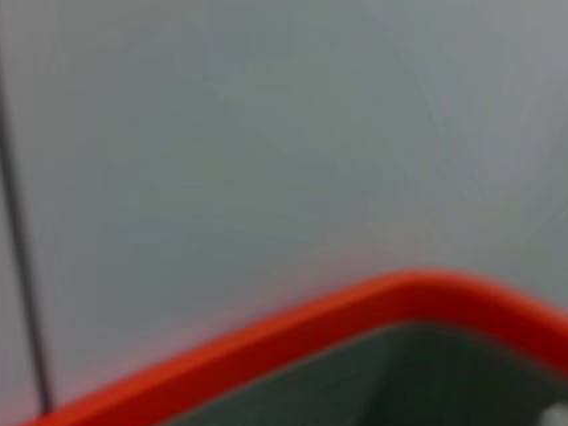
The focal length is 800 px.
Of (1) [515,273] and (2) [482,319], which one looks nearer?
(2) [482,319]

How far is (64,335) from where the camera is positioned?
0.276 metres

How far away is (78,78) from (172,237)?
76 millimetres

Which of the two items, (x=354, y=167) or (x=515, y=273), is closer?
(x=354, y=167)

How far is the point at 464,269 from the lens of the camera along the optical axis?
17.75 inches

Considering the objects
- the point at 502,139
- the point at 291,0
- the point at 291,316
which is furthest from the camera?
the point at 502,139

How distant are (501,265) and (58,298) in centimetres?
29.2

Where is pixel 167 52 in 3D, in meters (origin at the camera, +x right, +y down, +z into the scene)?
(-0.037, -0.052, 0.259)

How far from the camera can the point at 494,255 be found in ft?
1.538

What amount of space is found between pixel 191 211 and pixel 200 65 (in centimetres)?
5.5

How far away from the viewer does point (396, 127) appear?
14.06 inches

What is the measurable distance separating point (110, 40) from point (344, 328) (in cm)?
18.1

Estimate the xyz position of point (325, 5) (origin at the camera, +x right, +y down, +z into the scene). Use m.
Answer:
(0.015, -0.076, 0.298)

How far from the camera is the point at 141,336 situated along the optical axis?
302 millimetres

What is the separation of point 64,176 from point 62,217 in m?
0.015

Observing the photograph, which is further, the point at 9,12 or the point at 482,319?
the point at 482,319

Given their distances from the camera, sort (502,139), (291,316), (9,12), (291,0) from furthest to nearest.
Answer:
(502,139)
(291,316)
(291,0)
(9,12)

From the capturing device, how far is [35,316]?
0.265 m

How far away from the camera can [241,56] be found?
0.921 ft

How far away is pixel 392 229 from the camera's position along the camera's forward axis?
0.389m

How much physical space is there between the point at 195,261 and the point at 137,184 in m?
0.047

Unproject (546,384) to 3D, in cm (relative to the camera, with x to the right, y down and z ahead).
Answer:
(11.0, 7.3, 34.9)

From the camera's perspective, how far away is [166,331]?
310mm
